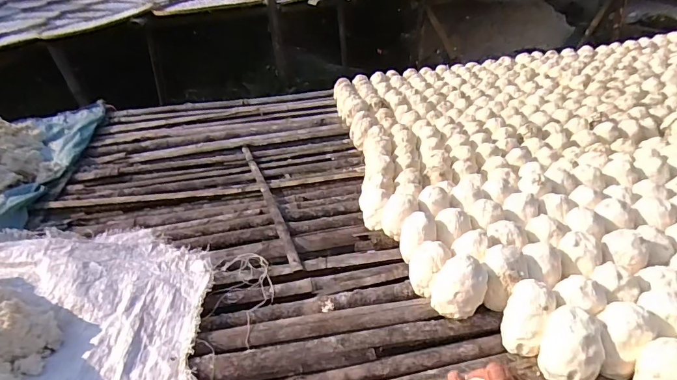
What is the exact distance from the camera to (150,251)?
3.091 feet

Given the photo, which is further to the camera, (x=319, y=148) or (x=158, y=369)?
(x=319, y=148)

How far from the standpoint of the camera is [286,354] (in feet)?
2.228

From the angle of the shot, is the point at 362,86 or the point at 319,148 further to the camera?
the point at 362,86

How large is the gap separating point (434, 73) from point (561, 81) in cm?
47.3

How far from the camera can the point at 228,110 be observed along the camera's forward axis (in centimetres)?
172.9

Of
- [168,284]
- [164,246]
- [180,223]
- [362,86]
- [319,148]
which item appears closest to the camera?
[168,284]

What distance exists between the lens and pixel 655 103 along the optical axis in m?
1.270

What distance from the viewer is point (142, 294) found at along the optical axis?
0.816 metres

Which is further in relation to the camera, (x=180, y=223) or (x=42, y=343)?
(x=180, y=223)

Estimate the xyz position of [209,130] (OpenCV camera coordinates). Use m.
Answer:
(-0.471, -0.218, 1.524)

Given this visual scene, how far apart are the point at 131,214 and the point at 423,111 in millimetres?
941

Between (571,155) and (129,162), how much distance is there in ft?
4.369

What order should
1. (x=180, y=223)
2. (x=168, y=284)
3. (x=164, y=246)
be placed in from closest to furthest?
(x=168, y=284) < (x=164, y=246) < (x=180, y=223)

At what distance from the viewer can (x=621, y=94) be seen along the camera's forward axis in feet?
4.424

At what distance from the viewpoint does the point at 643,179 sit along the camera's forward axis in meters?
0.914

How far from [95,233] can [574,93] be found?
4.927 feet

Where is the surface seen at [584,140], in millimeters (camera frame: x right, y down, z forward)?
(675, -135, 1138)

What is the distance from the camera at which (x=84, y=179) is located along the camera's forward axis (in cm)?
128.8

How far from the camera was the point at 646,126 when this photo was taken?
3.831 ft

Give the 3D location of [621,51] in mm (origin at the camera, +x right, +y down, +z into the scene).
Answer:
(1170, -575, 1720)

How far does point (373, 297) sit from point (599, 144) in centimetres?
74.5

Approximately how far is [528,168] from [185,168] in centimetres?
102.4
